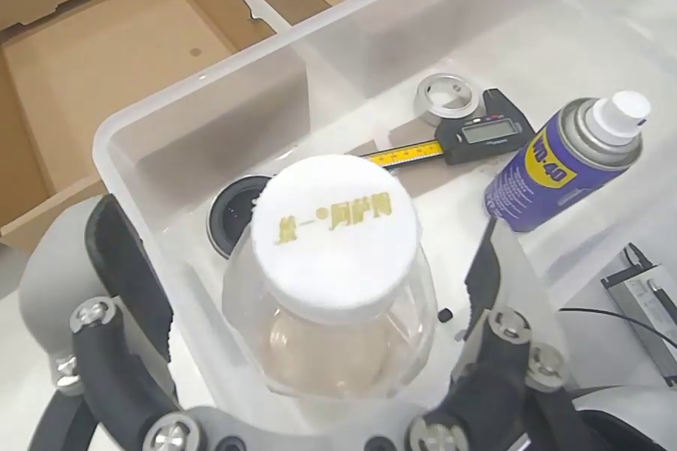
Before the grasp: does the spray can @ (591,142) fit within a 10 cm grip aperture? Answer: Yes.
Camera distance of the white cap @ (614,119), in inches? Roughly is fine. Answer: 6
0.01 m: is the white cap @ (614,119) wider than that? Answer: Yes.
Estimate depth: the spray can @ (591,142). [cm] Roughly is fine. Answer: 16
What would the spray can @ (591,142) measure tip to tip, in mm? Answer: 111
